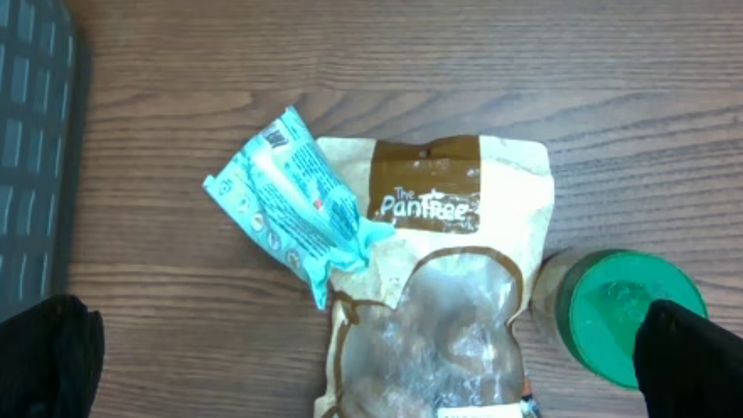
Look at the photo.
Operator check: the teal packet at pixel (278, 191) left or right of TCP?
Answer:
Left.
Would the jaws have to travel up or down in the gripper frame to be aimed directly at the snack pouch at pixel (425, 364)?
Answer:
Down.
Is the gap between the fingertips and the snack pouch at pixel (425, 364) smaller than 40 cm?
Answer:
Yes.
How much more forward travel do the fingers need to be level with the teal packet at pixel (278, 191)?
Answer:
0.215 m.
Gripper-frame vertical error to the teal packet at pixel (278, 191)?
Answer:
0.105 m down.
